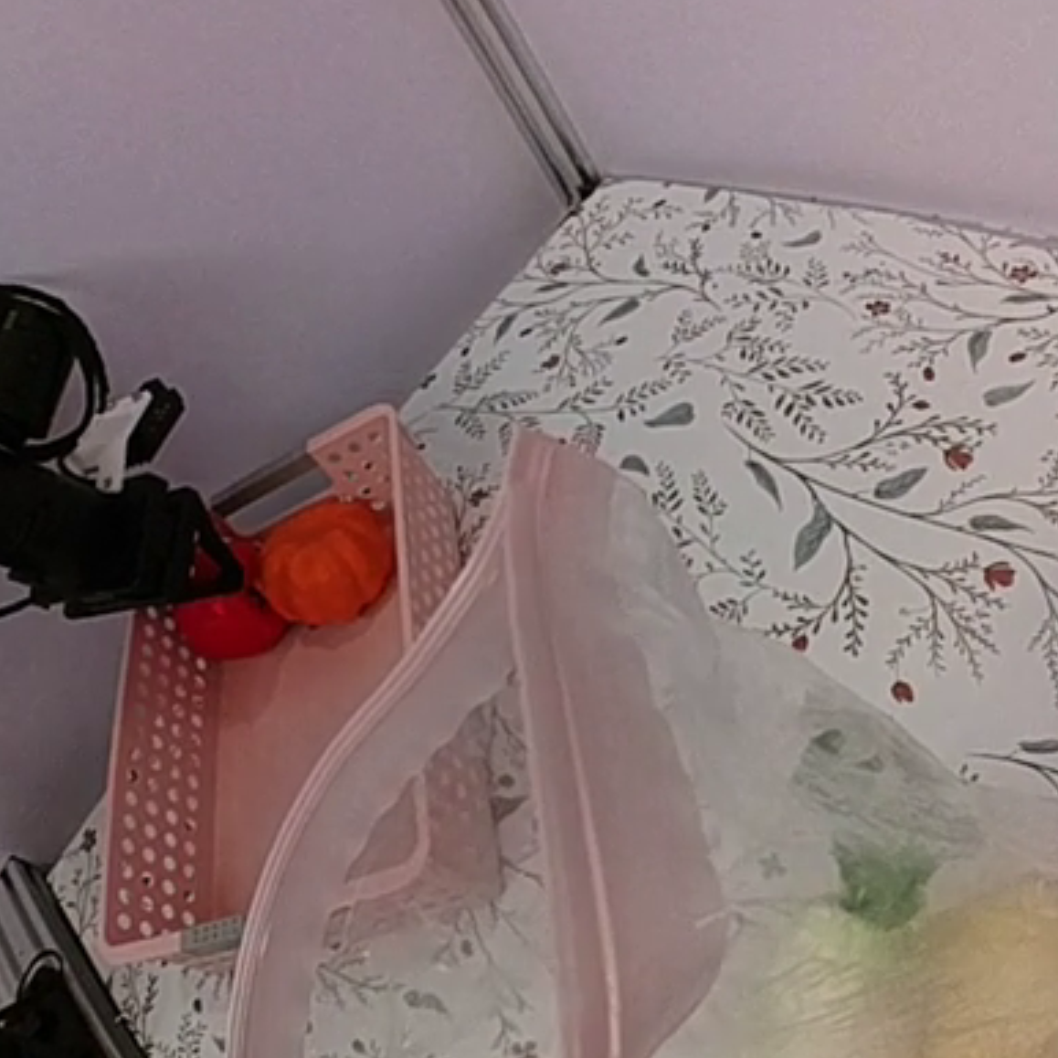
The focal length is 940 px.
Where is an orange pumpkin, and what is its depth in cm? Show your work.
Position in the image: (330, 560)
Edge pixels: (327, 502), (327, 623)
Size in the image = 623 − 502 = 121 px
Real size ≈ 7.4 cm
Depth = focal length × real size ÷ size in the image = 940 × 7.4 ÷ 121 = 57.5 cm
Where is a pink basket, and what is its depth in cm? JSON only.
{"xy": [220, 744], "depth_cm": 57.5}
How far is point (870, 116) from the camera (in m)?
0.51
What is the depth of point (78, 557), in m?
0.44
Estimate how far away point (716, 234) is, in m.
0.61
